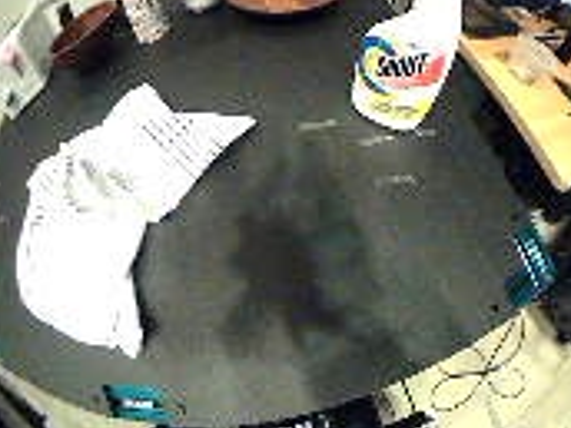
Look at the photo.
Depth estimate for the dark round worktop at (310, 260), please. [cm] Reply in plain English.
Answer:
Relative to the camera, the dark round worktop at (310, 260) sits at a depth of 27.2 centimetres.
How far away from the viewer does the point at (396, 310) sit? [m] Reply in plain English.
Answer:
The point at (396, 310) sits 0.241 metres from the camera.
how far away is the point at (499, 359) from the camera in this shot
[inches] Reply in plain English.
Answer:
The distance between the lens and the point at (499, 359) is 31.4 inches.
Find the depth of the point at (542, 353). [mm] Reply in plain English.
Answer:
The point at (542, 353) is at a depth of 733 millimetres.
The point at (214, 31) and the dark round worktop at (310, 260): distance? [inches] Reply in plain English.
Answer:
In the real scene, the point at (214, 31) and the dark round worktop at (310, 260) are separated by 18.5 inches, point to point.
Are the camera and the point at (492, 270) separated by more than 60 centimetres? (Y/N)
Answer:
N.
